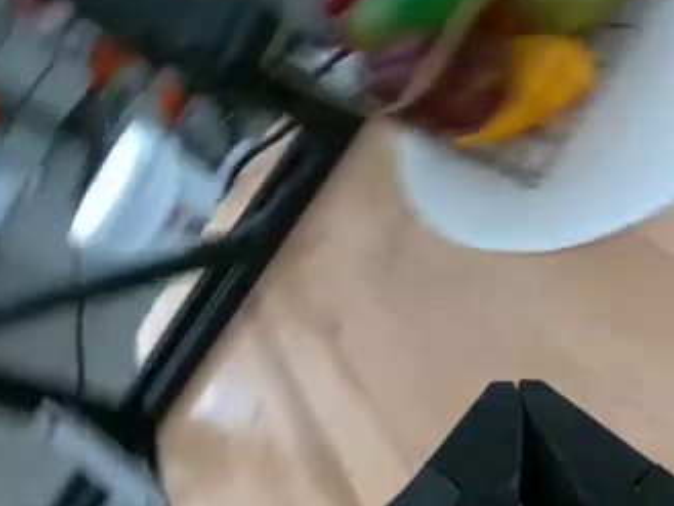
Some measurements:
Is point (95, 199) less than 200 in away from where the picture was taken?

yes

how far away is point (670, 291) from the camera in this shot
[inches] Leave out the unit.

12.0

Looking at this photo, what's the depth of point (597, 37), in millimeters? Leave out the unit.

405

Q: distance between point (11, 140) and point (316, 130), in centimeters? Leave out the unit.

209.5

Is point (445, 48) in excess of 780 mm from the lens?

no

